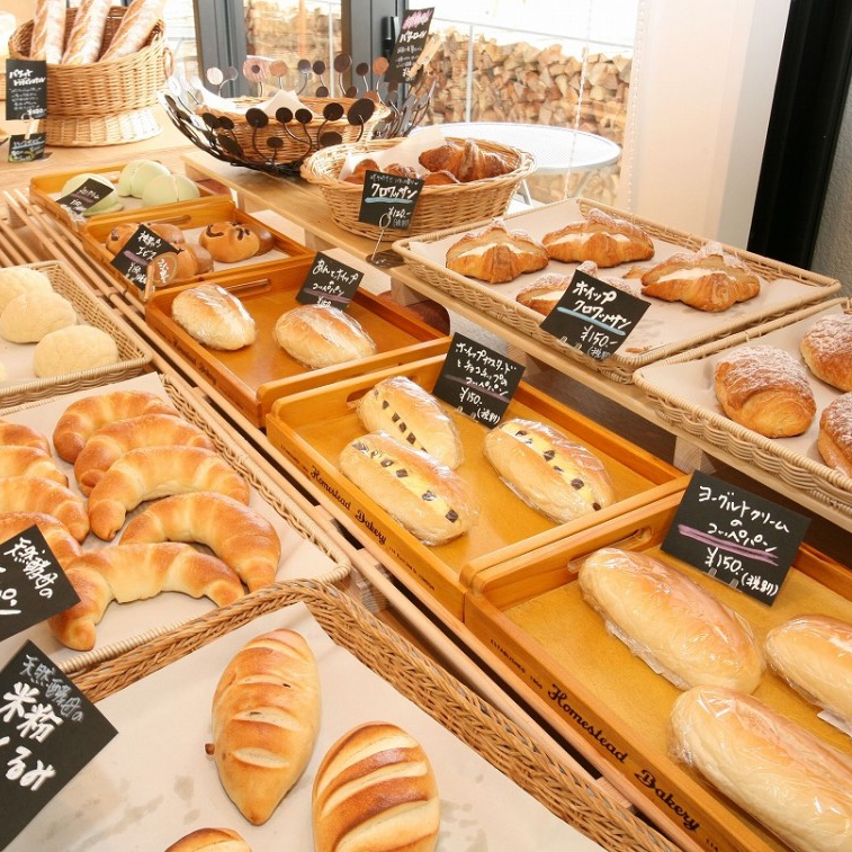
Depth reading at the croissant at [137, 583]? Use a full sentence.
The croissant at [137, 583] is at a depth of 31.1 inches.

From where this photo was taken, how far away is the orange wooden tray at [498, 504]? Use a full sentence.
Relative to the camera, the orange wooden tray at [498, 504] sits at a depth of 34.2 inches.

